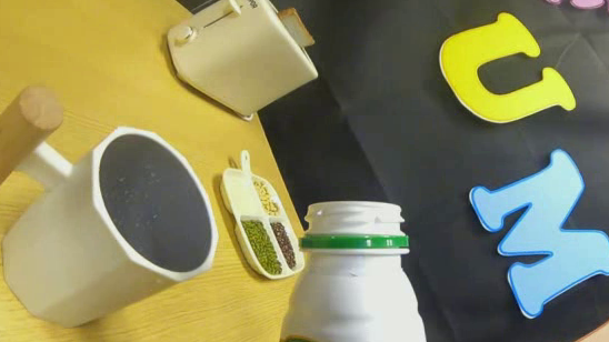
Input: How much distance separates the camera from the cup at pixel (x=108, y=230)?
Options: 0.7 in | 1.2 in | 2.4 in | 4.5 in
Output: 4.5 in
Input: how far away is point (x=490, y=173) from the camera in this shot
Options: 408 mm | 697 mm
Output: 697 mm
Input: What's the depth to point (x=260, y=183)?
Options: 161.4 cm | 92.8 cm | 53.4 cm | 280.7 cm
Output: 53.4 cm
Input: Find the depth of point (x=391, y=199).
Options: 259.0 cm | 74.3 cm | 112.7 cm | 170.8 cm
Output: 74.3 cm
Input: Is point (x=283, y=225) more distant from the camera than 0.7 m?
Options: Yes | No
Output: No
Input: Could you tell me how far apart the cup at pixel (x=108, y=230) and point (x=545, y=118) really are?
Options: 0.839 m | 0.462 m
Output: 0.839 m
